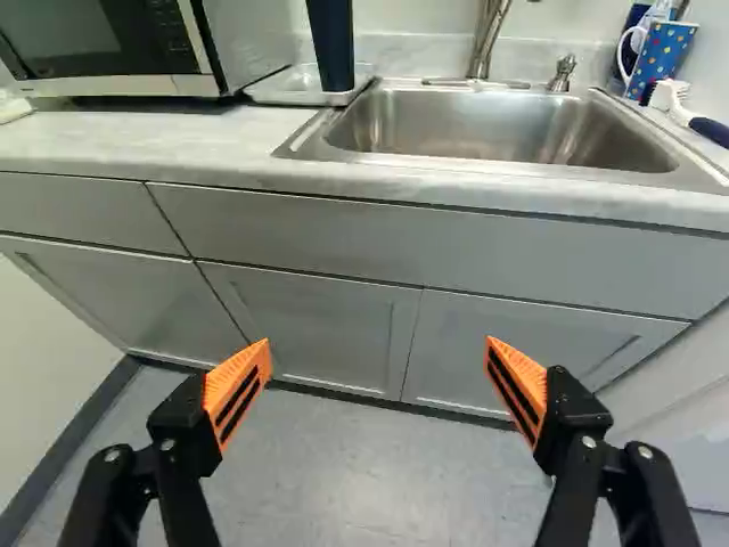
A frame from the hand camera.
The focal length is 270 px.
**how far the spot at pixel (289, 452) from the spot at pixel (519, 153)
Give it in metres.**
1.141 meters

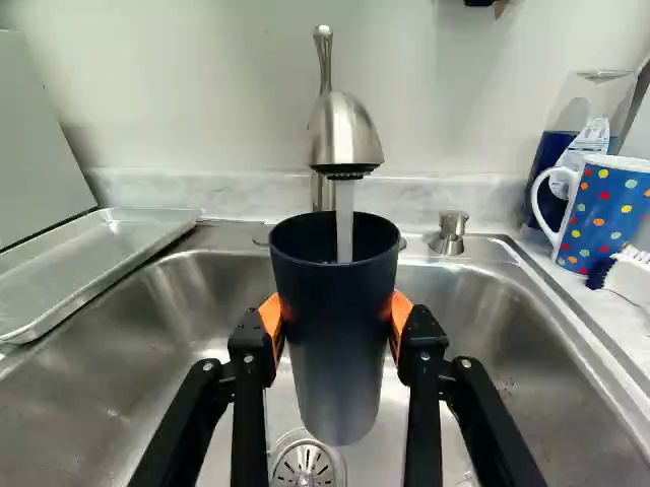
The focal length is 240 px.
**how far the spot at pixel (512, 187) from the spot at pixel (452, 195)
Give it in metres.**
0.098 meters

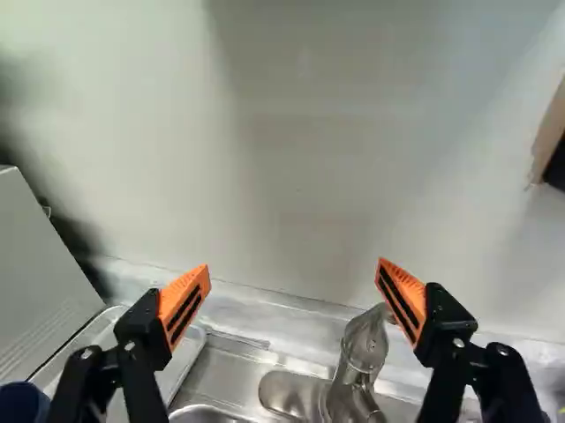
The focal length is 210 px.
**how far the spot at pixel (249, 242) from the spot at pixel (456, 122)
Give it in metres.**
0.294 meters

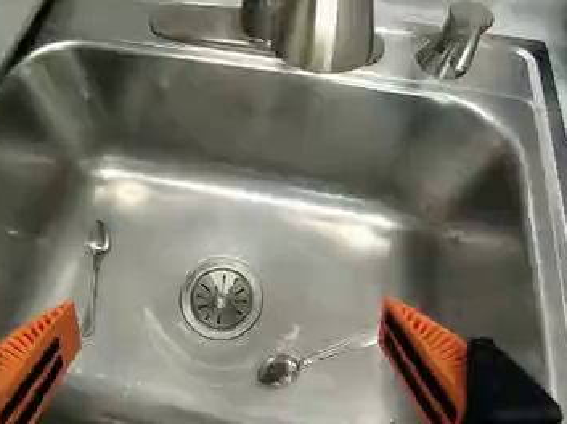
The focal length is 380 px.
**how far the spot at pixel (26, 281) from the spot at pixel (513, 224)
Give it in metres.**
0.549 meters

